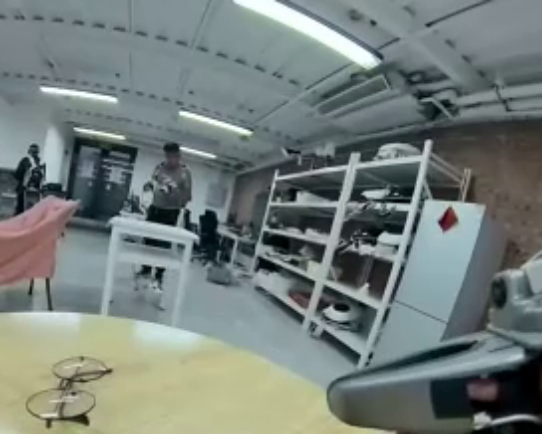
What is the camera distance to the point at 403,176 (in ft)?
10.02

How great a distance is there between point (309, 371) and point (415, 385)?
91.23 inches

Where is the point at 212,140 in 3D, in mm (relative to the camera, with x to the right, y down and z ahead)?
(-1101, -1519, 5999)

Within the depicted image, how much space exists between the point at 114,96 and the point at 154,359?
493.4 centimetres

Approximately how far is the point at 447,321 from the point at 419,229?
0.75 meters

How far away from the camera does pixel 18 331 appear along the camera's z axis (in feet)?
0.90

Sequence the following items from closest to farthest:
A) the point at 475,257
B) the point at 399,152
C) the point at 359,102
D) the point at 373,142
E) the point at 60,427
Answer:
the point at 60,427 < the point at 475,257 < the point at 399,152 < the point at 359,102 < the point at 373,142

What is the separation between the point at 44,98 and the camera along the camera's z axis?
15.914 ft

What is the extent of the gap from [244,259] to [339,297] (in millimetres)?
2940

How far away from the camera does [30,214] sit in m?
1.99

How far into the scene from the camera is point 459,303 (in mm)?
1960

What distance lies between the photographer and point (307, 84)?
397.7 centimetres

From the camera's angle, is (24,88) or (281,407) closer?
(281,407)

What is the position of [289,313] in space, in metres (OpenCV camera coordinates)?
(0.268, 1.228, 3.790)

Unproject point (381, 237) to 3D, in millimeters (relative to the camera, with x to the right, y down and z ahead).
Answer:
(990, 156, 2724)

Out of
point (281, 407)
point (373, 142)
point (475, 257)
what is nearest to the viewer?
point (281, 407)

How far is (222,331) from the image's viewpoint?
2.49m

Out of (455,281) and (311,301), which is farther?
(311,301)

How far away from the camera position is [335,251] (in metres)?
3.39

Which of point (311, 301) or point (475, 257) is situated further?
point (311, 301)

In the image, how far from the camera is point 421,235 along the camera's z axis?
7.698 feet

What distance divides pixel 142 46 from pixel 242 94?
1.63 metres

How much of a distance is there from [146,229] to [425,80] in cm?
299.3
